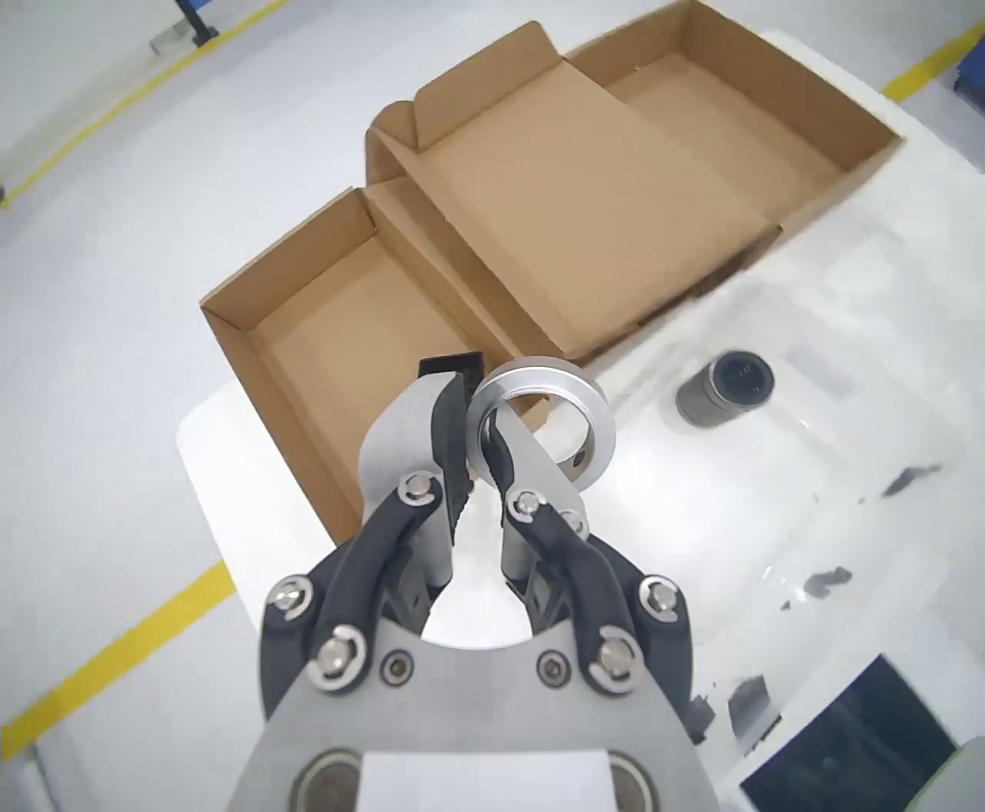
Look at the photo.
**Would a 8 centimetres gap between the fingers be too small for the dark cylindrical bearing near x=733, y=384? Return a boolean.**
False

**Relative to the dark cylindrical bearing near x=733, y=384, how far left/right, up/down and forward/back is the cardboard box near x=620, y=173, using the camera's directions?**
Left by 5.9 centimetres / up by 21.2 centimetres / forward by 7.1 centimetres

